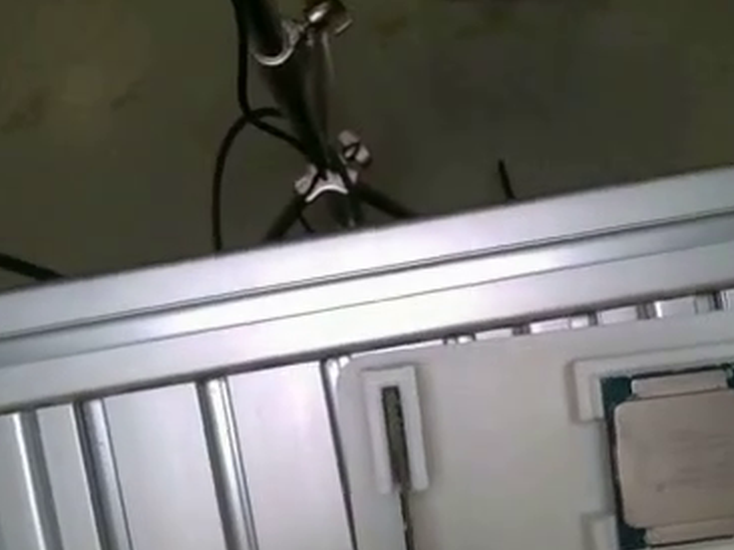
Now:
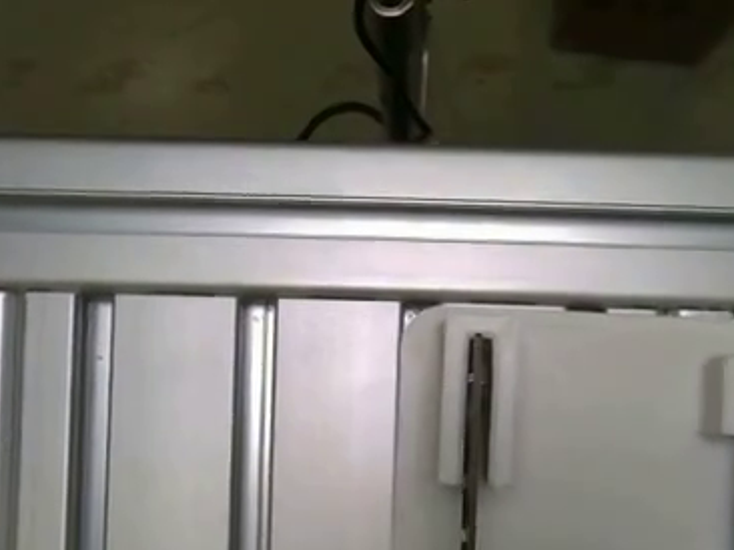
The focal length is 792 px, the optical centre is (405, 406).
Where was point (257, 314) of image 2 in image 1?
[214, 386]
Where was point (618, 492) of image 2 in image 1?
[509, 472]
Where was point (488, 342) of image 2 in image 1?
[395, 389]
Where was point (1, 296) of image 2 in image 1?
[16, 415]
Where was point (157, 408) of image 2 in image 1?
[154, 476]
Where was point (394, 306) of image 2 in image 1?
[315, 363]
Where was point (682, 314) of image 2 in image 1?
[534, 329]
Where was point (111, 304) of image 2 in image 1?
[101, 401]
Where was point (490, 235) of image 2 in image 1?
[379, 294]
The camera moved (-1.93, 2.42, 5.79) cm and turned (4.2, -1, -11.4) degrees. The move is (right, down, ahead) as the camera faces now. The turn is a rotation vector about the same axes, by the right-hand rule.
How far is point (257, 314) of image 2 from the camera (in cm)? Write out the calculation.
Same point in image 1: (214, 386)
Lens distortion: small
With the camera's turn undone = (214, 386) rotated by (-4.2, 1, 11.4) degrees = (231, 408)
Shift in y = 408 - 314 = 94 px
Pixels from centre = 408 - 406 = 2 px
Depth = (focal length × move down - pixels from centre × move ahead) / shift = (792 × 2.42 - 2 × 5.79) / 94 = (1916.64 - 11.58) / 94 = 1905.06 / 94 = 20.3 cm
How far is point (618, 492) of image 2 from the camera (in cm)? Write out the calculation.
Same point in image 1: (509, 472)
Lens distortion: small
With the camera's turn undone = (509, 472) rotated by (-4.2, 1, 11.4) degrees = (503, 552)
Shift in x = 503 - 618 = -115 px
Pixels from centre = 503 - 405 = 98 px
Depth = (focal length × move right - pixels from centre × move ahead) / shift = (792 × (-1.93) - 98 × 5.79) / (-115) = (-1528.56 - 567.42) / (-115) = -2095.98 / (-115) = 18.2 cm
